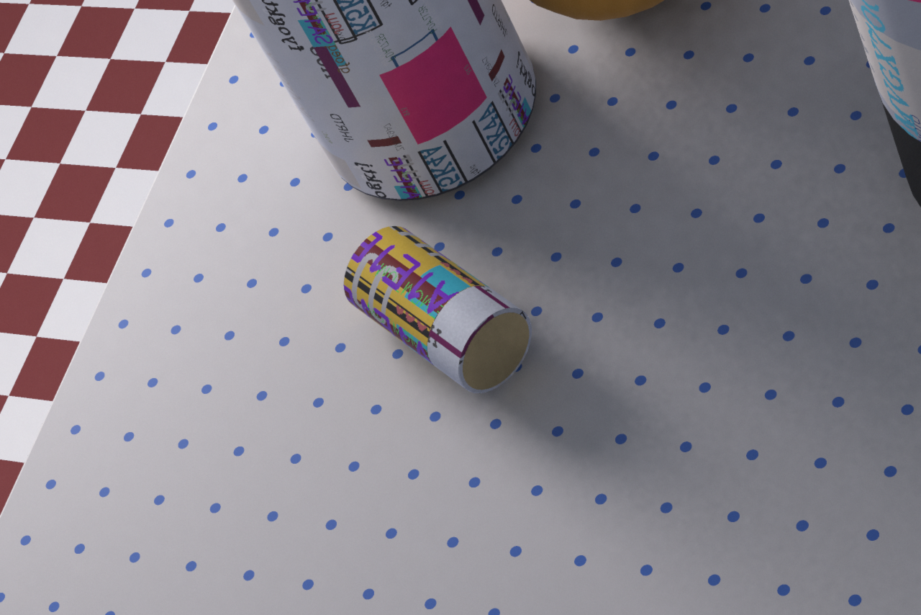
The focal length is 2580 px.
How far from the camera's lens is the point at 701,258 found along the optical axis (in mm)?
702

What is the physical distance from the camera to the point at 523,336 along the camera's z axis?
2.280 feet

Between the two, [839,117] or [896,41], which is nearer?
[896,41]

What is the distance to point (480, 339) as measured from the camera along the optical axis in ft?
2.241

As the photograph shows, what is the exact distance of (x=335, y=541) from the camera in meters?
0.688

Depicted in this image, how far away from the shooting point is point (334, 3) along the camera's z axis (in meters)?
0.675

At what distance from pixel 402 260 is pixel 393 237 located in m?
0.010

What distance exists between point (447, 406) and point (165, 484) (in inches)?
3.30

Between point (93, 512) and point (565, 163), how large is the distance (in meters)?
0.166

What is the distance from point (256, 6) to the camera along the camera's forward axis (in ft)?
2.246

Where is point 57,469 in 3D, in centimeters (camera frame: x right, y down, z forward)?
(-11.5, 4.6, 73.5)

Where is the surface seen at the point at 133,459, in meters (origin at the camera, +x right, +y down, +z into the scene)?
(-0.092, 0.043, 0.728)

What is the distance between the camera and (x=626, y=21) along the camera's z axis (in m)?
0.760

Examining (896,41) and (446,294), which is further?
(446,294)

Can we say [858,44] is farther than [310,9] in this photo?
Yes

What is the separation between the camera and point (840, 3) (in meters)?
0.737

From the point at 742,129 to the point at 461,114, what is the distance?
0.258ft
